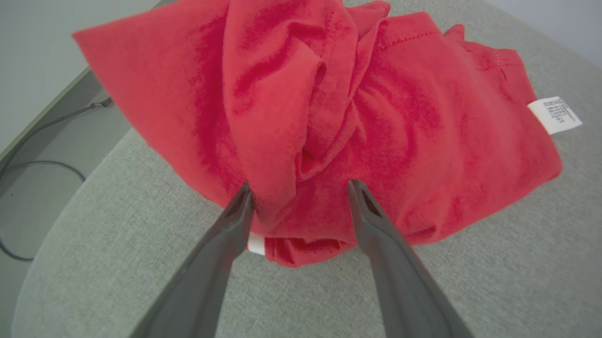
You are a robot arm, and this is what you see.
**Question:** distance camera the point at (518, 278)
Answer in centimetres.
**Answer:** 11.0 centimetres.

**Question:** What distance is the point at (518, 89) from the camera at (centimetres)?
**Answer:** 14.2 centimetres.

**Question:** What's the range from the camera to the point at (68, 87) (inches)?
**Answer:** 17.9 inches.

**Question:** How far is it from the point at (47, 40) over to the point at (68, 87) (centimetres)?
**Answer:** 10.0 centimetres.

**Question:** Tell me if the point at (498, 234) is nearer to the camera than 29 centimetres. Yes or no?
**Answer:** Yes.

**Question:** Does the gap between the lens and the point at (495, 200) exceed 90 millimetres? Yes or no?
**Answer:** Yes.

